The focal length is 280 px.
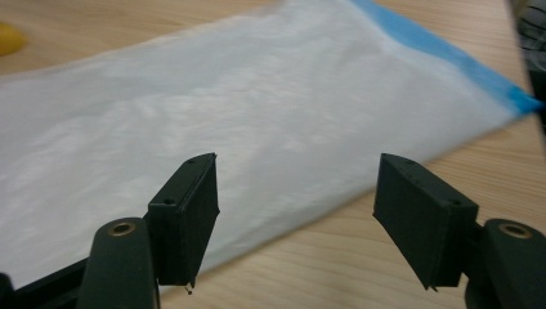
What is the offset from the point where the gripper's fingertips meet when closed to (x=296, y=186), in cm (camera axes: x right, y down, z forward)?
(0.6, 1.3, 6.0)

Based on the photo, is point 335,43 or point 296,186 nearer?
point 296,186

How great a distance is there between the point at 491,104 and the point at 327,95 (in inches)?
4.76

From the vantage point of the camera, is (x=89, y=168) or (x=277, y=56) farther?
(x=277, y=56)

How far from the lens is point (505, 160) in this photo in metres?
0.18

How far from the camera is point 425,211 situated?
73 mm

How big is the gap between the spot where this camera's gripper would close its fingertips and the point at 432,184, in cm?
5.0

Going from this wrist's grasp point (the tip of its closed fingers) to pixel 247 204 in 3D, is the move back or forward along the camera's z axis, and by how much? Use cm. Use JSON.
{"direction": "forward", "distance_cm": 5.4}

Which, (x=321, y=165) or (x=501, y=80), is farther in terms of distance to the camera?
(x=501, y=80)

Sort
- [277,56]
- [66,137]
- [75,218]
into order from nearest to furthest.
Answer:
[75,218]
[66,137]
[277,56]

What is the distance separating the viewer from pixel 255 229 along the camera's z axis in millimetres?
157

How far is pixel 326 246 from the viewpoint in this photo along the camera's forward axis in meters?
0.15

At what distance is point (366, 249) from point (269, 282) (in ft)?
0.18

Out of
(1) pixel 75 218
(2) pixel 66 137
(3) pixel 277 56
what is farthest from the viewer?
(3) pixel 277 56

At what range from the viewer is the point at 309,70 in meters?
0.24

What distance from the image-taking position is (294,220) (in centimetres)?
16.0

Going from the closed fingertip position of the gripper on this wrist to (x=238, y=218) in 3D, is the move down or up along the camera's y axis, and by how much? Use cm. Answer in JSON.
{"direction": "down", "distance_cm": 3.0}

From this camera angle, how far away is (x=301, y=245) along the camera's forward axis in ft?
0.50

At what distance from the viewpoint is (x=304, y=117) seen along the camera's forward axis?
20.5 centimetres

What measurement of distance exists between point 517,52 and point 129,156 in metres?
0.33

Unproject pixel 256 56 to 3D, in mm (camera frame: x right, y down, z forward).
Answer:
(-14, -89, 252)

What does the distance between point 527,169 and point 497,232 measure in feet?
0.51

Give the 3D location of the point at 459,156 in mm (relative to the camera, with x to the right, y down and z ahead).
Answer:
(122, 1, 182)

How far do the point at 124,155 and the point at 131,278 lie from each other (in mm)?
160

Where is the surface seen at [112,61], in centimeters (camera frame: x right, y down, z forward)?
(-14.6, -8.5, 25.4)

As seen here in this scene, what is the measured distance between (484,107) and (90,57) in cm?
33.6

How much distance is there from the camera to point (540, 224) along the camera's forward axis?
15.4 centimetres
